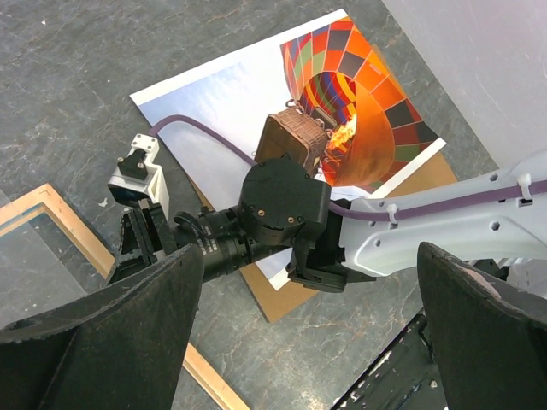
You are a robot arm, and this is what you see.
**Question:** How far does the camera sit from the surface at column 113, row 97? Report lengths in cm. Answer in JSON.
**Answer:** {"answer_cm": 46.6}

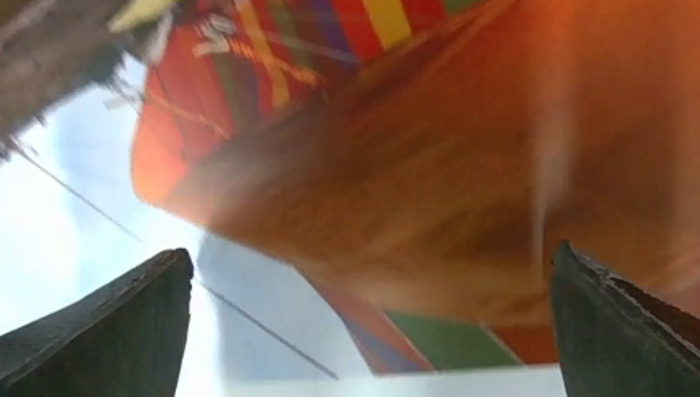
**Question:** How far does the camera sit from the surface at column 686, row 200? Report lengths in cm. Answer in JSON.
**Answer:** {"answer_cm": 14.8}

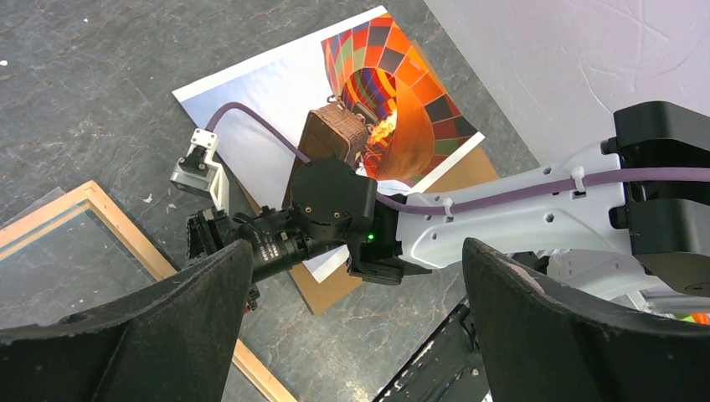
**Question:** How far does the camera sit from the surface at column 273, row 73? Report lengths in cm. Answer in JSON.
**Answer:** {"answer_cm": 51.1}

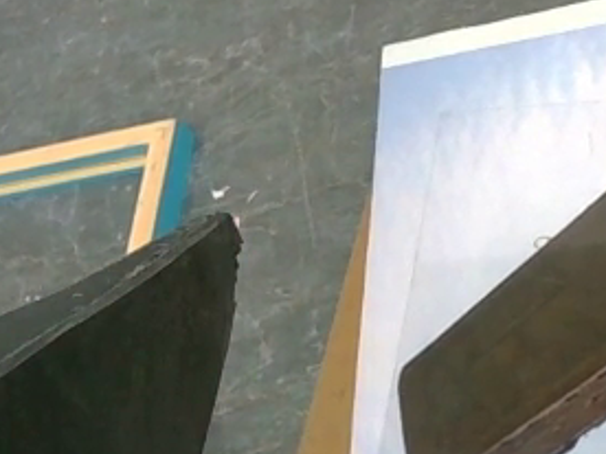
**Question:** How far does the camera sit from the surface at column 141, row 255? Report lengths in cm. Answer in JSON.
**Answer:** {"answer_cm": 13.1}

